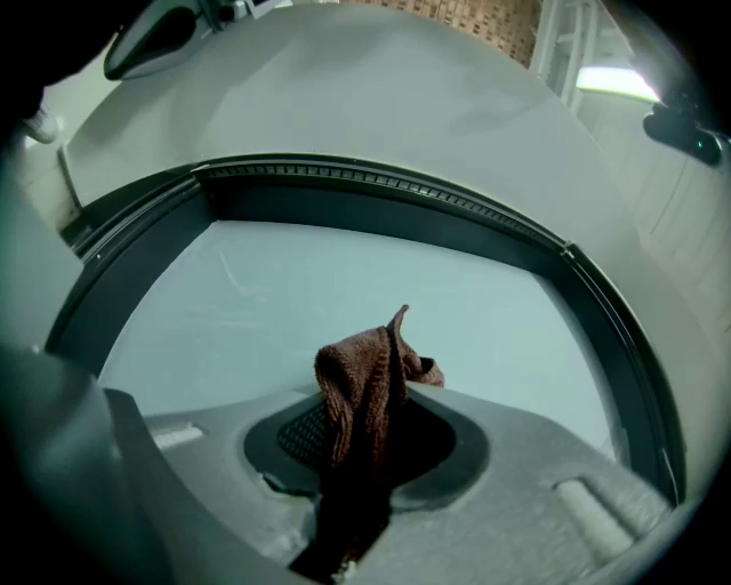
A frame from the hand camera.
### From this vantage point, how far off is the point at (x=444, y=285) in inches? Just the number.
8.3

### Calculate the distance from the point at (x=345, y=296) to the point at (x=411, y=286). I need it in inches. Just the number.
3.1

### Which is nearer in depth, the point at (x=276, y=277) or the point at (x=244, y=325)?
point at (x=244, y=325)

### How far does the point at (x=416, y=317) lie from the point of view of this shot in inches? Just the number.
6.6

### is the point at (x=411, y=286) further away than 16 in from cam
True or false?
false

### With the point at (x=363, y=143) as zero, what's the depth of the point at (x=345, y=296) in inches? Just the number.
-2.7

